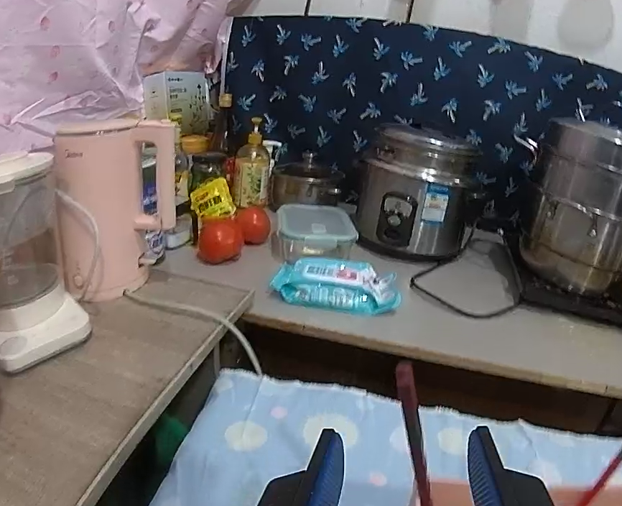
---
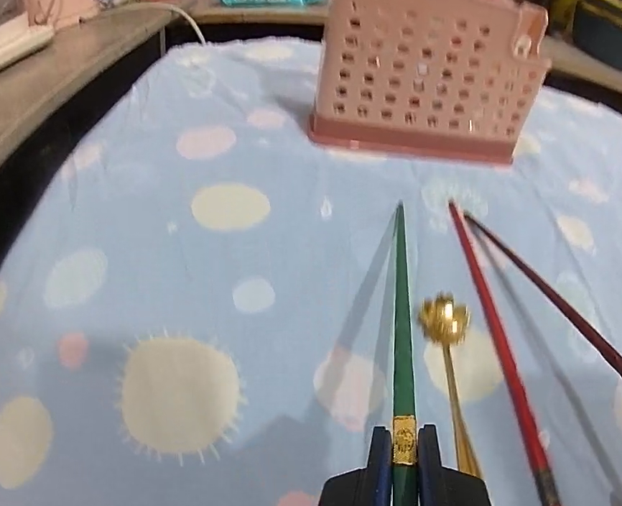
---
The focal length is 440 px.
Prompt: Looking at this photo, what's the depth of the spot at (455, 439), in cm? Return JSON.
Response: {"answer_cm": 18.3}

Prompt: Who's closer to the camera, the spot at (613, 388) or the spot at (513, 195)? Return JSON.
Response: {"answer": "spot at (613, 388)"}

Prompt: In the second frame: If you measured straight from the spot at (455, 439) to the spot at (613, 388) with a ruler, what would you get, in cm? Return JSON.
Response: {"answer_cm": 11.0}

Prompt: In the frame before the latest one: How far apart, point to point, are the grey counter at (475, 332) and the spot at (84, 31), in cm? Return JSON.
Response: {"answer_cm": 85.1}

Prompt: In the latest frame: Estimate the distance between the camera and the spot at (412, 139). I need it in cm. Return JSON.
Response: {"answer_cm": 35.1}

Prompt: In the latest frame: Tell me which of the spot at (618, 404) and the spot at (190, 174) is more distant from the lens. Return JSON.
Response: {"answer": "spot at (190, 174)"}

